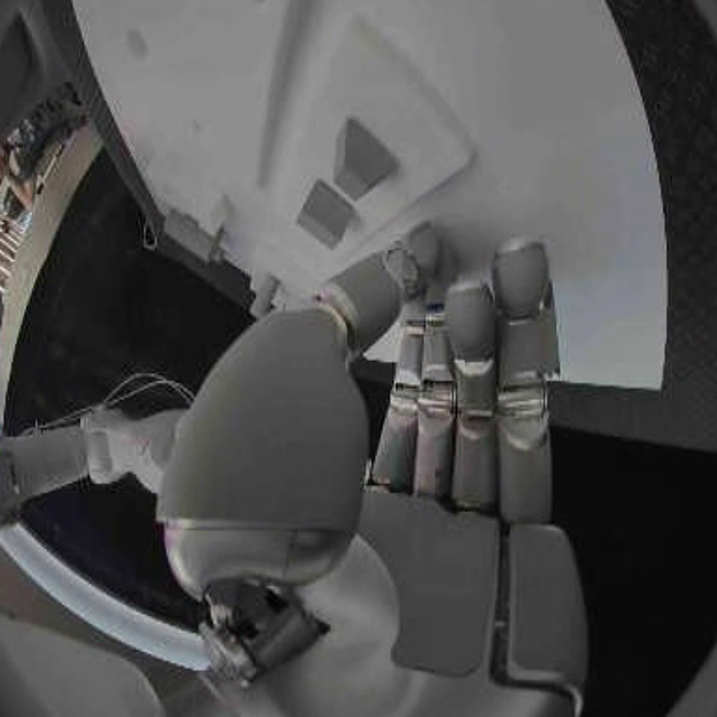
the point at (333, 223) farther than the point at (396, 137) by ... 34 mm.
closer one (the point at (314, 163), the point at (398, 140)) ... The point at (398, 140).
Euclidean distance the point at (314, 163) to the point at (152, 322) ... 1183 mm.
